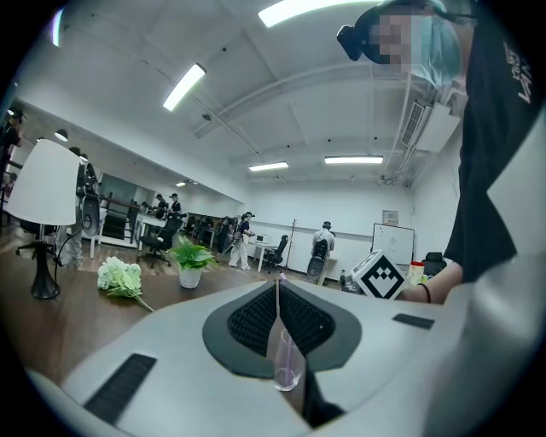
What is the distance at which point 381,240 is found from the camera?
8.167 ft

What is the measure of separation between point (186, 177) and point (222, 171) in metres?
1.293

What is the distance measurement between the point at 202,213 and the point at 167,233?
4.205m

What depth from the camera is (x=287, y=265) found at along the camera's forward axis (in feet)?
12.864

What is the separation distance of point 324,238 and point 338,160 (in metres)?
1.638

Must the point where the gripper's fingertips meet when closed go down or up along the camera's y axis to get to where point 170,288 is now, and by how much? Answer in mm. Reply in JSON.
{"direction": "down", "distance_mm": 227}

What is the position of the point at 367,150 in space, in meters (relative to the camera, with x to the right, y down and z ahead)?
(2.109, -1.536, 2.350)

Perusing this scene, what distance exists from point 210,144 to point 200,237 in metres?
3.540

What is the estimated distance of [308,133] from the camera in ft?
8.665

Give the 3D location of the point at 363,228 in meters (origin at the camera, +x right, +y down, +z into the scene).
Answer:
(2.457, 0.280, 3.152)

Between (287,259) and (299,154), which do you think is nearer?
(299,154)

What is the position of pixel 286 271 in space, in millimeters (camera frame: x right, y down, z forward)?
(362, 1620, 3705)

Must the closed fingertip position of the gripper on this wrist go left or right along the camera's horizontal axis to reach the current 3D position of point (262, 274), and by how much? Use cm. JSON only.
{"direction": "left", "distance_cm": 31.4}

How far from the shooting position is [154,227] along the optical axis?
217.4 centimetres

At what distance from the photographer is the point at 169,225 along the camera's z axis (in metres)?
2.282

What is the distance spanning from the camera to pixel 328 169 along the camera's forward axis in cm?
347.5

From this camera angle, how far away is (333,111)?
1926mm

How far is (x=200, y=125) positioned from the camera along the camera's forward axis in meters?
2.750

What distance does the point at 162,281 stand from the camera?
41.7cm

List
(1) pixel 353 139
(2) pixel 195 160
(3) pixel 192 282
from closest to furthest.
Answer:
(3) pixel 192 282 → (1) pixel 353 139 → (2) pixel 195 160

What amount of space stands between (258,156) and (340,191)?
261.8 centimetres

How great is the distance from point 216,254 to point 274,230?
212.1cm

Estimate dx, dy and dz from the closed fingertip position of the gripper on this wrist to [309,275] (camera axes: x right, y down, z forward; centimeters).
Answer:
(63.3, 99.3, 209.3)

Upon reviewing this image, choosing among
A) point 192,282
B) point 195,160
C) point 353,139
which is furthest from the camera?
point 195,160

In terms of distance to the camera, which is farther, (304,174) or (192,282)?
(304,174)

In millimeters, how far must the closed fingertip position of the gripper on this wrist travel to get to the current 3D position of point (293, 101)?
2952

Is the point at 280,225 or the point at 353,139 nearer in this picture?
the point at 353,139
